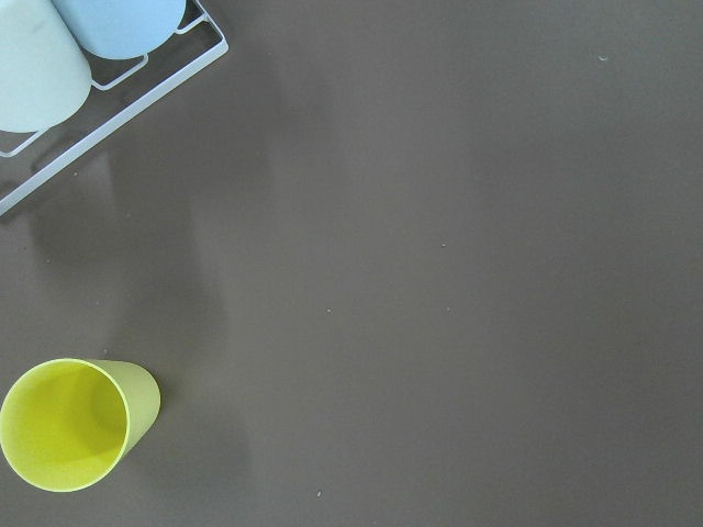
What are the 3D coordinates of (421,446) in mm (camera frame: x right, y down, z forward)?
(51, 132, 375)

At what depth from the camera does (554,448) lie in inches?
14.88

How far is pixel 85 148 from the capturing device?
0.39m

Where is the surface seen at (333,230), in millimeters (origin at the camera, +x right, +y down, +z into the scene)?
(-14, -28, 388)

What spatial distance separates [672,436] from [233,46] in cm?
44.8

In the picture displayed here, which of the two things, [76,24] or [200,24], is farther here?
[200,24]

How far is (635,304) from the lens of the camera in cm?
38.9

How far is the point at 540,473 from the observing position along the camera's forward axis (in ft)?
1.23

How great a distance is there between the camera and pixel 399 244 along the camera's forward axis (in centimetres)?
38.8

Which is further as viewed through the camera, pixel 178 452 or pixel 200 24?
pixel 200 24

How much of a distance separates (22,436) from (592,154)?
17.26 inches

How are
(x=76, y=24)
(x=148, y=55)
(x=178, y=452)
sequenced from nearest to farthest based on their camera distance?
(x=76, y=24) → (x=178, y=452) → (x=148, y=55)

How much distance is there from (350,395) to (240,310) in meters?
0.10

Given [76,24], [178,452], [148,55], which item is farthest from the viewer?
[148,55]

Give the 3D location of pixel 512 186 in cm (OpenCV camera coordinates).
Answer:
(12.4, -6.2, 39.5)

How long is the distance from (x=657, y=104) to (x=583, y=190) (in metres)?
0.09

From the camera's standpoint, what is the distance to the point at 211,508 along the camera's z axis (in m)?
0.37

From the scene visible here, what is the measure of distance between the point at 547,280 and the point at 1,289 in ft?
1.34

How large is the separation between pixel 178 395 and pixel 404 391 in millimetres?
166

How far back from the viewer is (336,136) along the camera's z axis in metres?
0.39

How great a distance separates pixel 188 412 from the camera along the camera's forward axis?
0.37m

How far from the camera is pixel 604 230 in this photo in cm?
39.4
